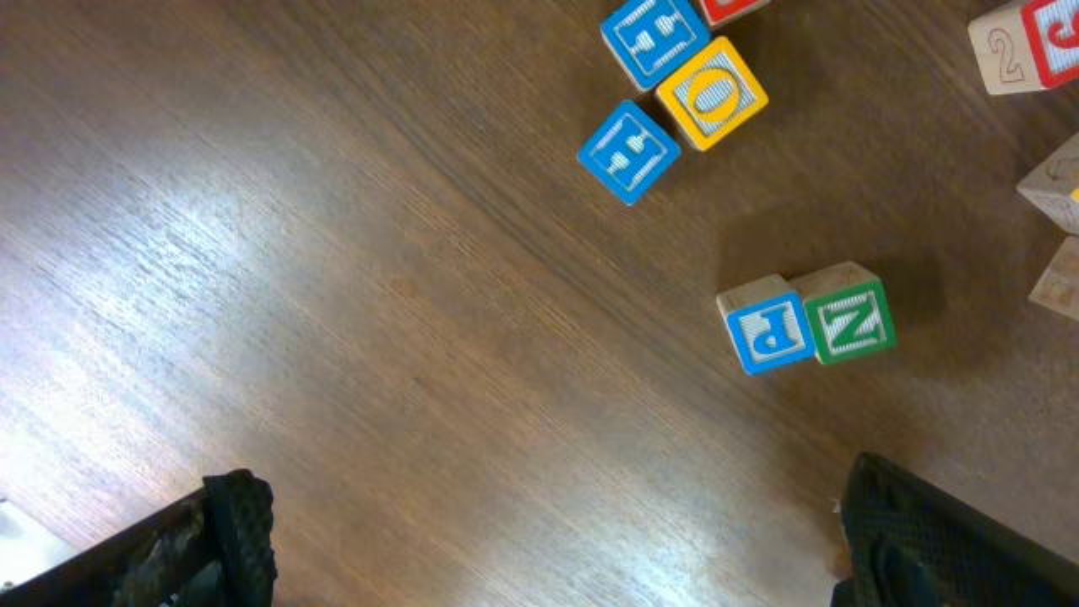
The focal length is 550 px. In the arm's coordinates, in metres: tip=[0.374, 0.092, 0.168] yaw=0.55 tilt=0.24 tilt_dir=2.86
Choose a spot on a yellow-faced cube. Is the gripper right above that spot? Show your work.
Yellow-faced cube: at (710, 93)
Spot straight below the gripper: (599, 274)
Offset right in the picture ≈ 0.041 m
Offset up in the picture ≈ 0.078 m
Picture right, in the arm's axes = (cos(yaw), sin(yaw)) = (cos(0.55), sin(0.55)) = (0.853, 0.523)
Picture up, in the arm's axes = (-sin(yaw), cos(yaw)) = (-0.523, 0.853)
Move = offset right · picture right + offset up · picture up = 0.041 · (0.853, 0.523) + 0.078 · (-0.523, 0.853) = (-0.006, 0.088) m
New position = tip + move = (0.374, 0.092) + (-0.006, 0.088) = (0.368, 0.180) m
Distance to move = √((-0.006)² + 0.088²) = 0.088 m
Lined up (within 0.02 m)? 0.088 ≥ 0.02, so no
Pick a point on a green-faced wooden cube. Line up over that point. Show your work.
Green-faced wooden cube: at (840, 292)
Spot straight below the gripper: (599, 274)
Offset right in the picture ≈ 0.097 m
Offset up in the picture ≈ 0.004 m
Picture right, in the arm's axes = (cos(yaw), sin(yaw)) = (cos(0.55), sin(0.55)) = (0.853, 0.523)
Picture up, in the arm's axes = (-sin(yaw), cos(yaw)) = (-0.523, 0.853)
Move = offset right · picture right + offset up · picture up = 0.097 · (0.853, 0.523) + 0.004 · (-0.523, 0.853) = (0.081, 0.054) m
New position = tip + move = (0.374, 0.092) + (0.081, 0.054) = (0.455, 0.146) m
Distance to move = √(0.081² + 0.054²) = 0.097 m
Already lined up (within 0.02 m)? 0.097 ≥ 0.02, so no
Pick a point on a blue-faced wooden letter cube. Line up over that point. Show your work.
Blue-faced wooden letter cube: at (762, 311)
Spot straight below the gripper: (599, 274)
Offset right in the picture ≈ 0.069 m
Offset up in the picture ≈ -0.006 m
Picture right, in the arm's axes = (cos(yaw), sin(yaw)) = (cos(0.55), sin(0.55)) = (0.853, 0.523)
Picture up, in the arm's axes = (-sin(yaw), cos(yaw)) = (-0.523, 0.853)
Move = offset right · picture right + offset up · picture up = 0.069 · (0.853, 0.523) + (-0.006) · (-0.523, 0.853) = (0.062, 0.031) m
New position = tip + move = (0.374, 0.092) + (0.062, 0.031) = (0.436, 0.123) m
Distance to move = √(0.062² + 0.031²) = 0.069 m
Already lined up (within 0.02 m)? 0.069 ≥ 0.02, so no
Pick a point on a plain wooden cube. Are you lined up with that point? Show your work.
Plain wooden cube: at (1051, 184)
Spot straight below the gripper: (599, 274)
Offset right in the picture ≈ 0.170 m
Offset up in the picture ≈ 0.046 m
Picture right, in the arm's axes = (cos(yaw), sin(yaw)) = (cos(0.55), sin(0.55)) = (0.853, 0.523)
Picture up, in the arm's axes = (-sin(yaw), cos(yaw)) = (-0.523, 0.853)
Move = offset right · picture right + offset up · picture up = 0.170 · (0.853, 0.523) + 0.046 · (-0.523, 0.853) = (0.121, 0.128) m
New position = tip + move = (0.374, 0.092) + (0.121, 0.128) = (0.495, 0.220) m
Distance to move = √(0.121² + 0.128²) = 0.176 m
Lined up (within 0.02 m)? 0.176 ≥ 0.02, so no
